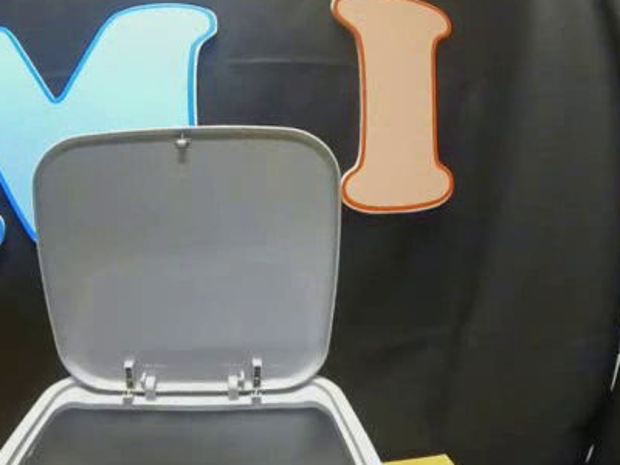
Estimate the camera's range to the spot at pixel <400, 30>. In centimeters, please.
55.0

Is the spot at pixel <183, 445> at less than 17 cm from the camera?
nope

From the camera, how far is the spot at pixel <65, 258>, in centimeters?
27.7

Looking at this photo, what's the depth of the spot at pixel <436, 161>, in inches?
22.8

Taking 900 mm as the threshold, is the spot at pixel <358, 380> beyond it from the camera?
nope

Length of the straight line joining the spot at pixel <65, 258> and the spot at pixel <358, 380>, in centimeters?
43.3

